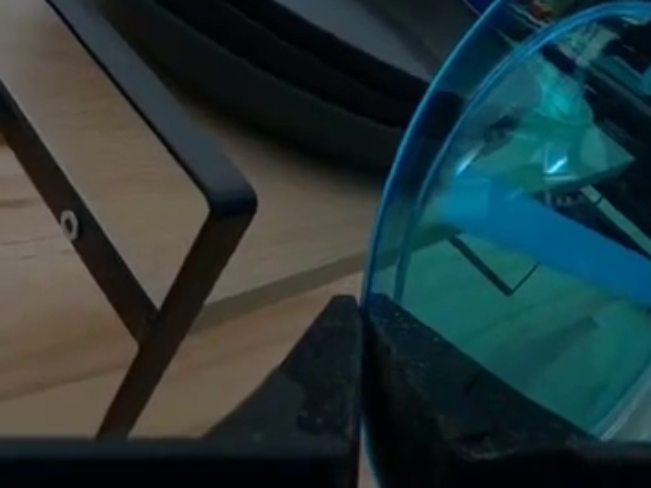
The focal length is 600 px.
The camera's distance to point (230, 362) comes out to 318 millimetres.
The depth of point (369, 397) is 94 millimetres.
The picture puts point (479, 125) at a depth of 116 millimetres.
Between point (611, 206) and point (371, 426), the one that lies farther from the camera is point (611, 206).
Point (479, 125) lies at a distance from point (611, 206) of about 52 millimetres.
